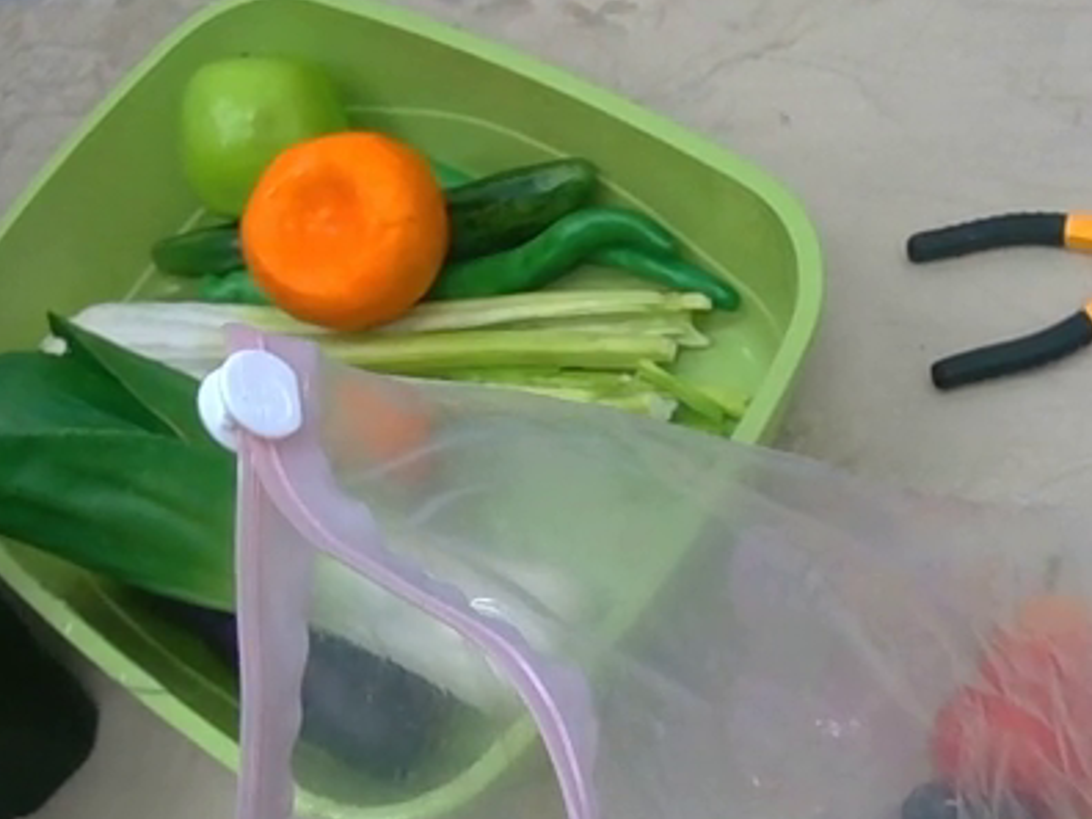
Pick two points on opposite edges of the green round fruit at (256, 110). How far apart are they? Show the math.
Actual size: about 7.2 cm
Opposite edges: (185, 168), (312, 66)
Apparent size = sqrt((312 - 185)^2 + (168 - 66)^2) = 163 px
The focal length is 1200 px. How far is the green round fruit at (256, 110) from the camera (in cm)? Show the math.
Distance from the camera = focal length * actual size / apparent size = 1200 * 7.2 / 163 = 53.0 cm
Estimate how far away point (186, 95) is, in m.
0.53
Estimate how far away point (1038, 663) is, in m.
0.39
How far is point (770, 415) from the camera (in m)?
0.39
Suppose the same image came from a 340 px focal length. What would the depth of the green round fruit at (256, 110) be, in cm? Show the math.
Distance from the camera = focal length * actual size / apparent size = 340 * 7.2 / 163 = 15.0 cm
